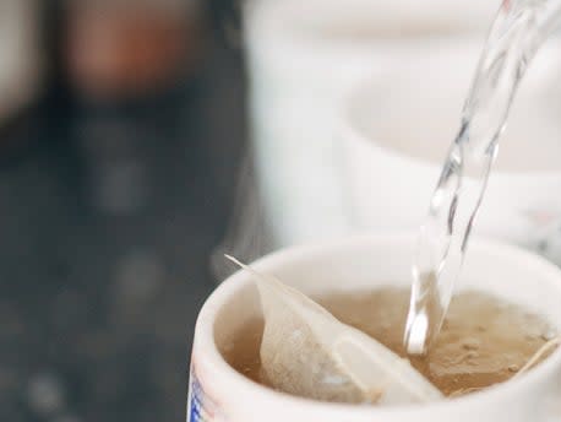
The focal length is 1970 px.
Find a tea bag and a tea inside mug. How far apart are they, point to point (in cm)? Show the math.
Tea bag: pixel (328, 355), depth: about 40.6 cm
Tea inside mug: pixel (374, 350), depth: about 40.0 cm
Gap across the image: about 1.0 cm
Depth gap = 40.6 - 40.0 = 0.6 cm
Distance = sqrt(gap across the image^2 + depth gap^2) = sqrt(1.0^2 + 0.6^2) = 1.2 cm
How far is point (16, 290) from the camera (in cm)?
60.8
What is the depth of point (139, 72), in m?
0.761
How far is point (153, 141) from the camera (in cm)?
72.4
